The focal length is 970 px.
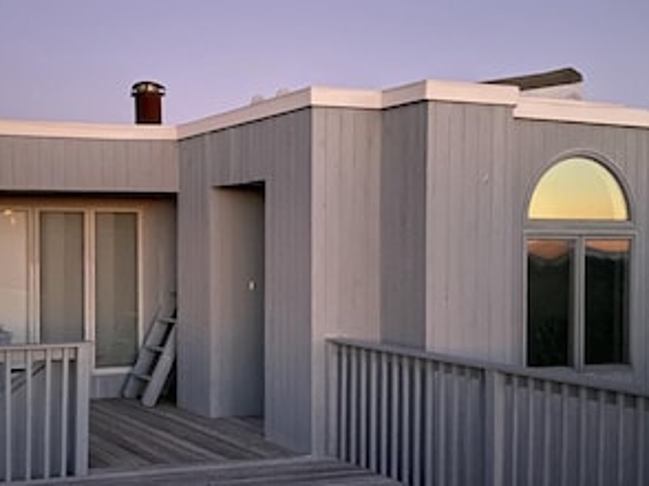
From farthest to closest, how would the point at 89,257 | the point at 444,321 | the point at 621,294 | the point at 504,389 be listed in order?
the point at 89,257, the point at 621,294, the point at 444,321, the point at 504,389

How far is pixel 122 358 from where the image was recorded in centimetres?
1071

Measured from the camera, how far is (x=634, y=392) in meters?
4.85

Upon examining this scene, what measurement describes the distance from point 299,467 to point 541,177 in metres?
2.94

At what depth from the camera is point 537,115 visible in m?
7.79

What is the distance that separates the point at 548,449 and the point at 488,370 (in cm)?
58

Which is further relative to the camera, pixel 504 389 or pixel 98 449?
pixel 98 449

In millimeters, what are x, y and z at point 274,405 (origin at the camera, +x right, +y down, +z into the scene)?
(-409, 1323, 7929)

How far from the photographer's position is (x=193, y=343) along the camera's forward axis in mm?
9441

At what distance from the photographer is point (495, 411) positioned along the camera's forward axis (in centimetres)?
585

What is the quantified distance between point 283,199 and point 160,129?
97.7 inches

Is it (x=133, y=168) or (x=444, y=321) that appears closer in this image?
(x=444, y=321)

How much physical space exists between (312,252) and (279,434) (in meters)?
1.60

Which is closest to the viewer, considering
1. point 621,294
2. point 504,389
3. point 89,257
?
point 504,389

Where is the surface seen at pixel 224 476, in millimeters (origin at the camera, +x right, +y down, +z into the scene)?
(-692, 1609, 6655)

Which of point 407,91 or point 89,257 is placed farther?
point 89,257

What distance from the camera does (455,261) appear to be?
7035 millimetres

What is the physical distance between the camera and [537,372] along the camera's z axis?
5496 mm

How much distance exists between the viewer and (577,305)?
8.07 m

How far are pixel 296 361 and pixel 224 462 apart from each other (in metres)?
1.01

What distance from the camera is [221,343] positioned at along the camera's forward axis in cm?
914

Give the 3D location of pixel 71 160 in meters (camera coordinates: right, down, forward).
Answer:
(-2.44, -0.81, 9.23)

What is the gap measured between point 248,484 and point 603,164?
157 inches
